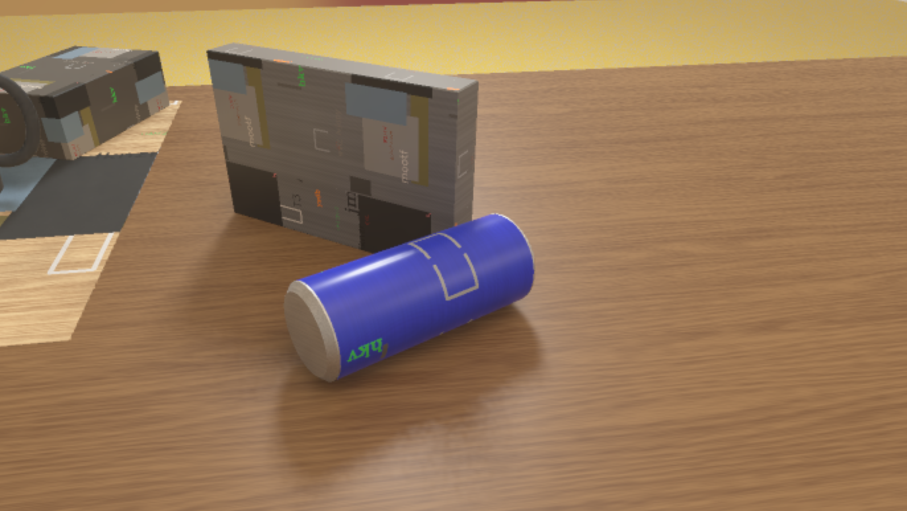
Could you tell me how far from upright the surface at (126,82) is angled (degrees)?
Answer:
0 deg.
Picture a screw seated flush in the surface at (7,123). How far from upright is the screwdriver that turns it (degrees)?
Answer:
90 deg.
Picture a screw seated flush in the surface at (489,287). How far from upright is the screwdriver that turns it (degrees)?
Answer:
80 deg.
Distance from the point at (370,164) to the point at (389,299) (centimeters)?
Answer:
12.4 centimeters.
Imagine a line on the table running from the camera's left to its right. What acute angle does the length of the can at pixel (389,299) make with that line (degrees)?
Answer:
38 deg.
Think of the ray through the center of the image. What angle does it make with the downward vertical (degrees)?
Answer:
60 deg.
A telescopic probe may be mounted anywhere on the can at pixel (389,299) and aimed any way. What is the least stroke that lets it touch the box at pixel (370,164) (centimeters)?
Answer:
0.7 centimeters.
